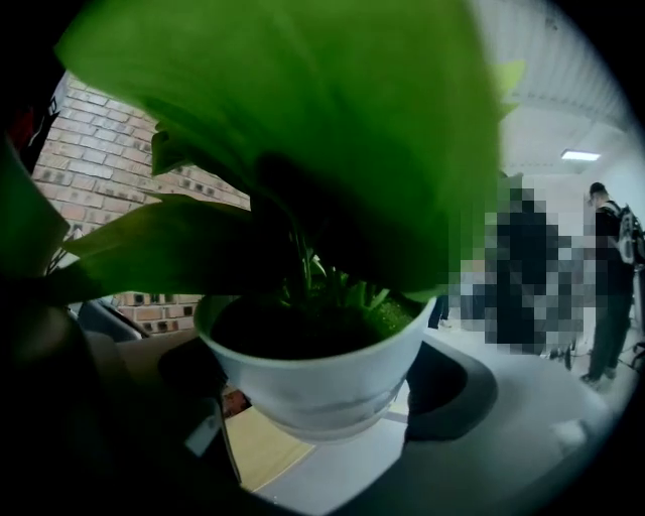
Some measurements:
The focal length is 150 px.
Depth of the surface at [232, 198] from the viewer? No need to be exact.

around 89 cm

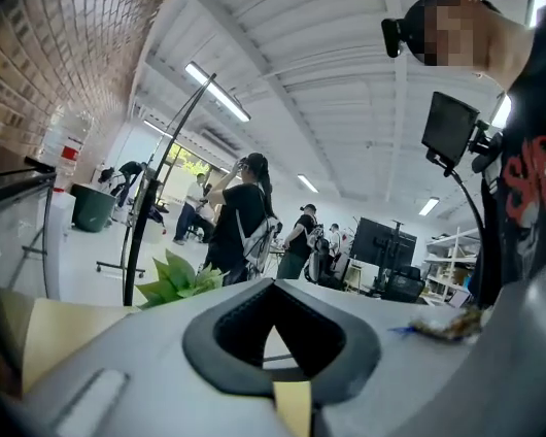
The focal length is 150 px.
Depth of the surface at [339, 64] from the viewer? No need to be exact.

around 109 cm

